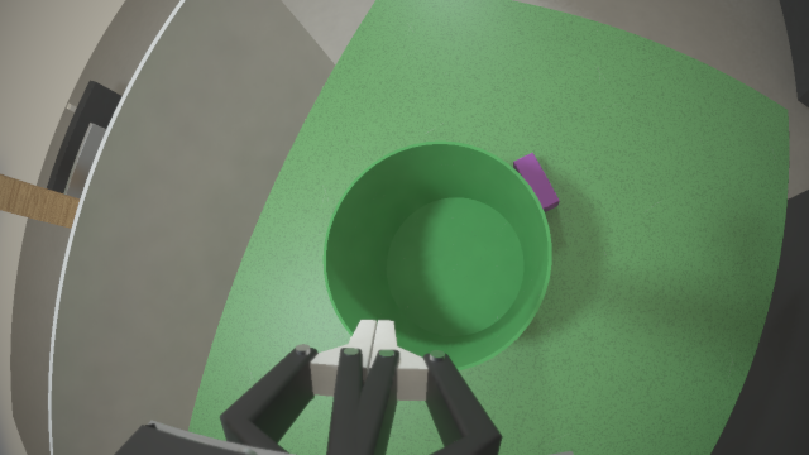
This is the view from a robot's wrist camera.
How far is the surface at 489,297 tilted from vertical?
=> 90°
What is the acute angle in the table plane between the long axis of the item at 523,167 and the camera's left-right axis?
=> 68°
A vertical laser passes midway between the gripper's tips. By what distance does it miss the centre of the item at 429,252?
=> 0.045 meters
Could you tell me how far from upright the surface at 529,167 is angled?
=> 90°
